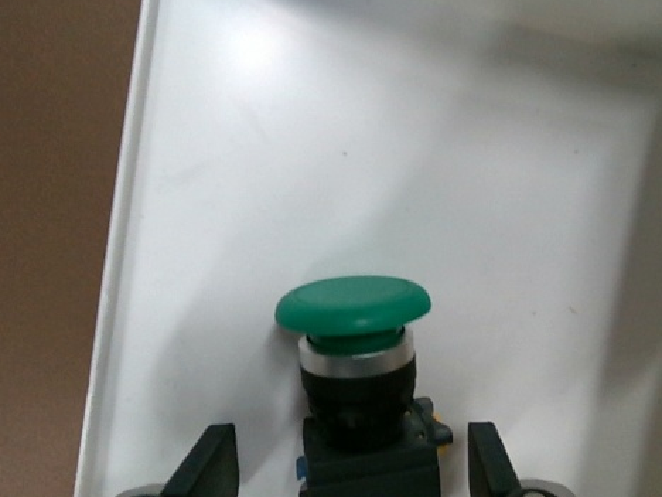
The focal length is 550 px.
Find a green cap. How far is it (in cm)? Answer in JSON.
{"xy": [351, 315], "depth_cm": 12.0}
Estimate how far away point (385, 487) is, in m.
0.129
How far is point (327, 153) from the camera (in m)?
0.150
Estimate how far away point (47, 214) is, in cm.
21.7
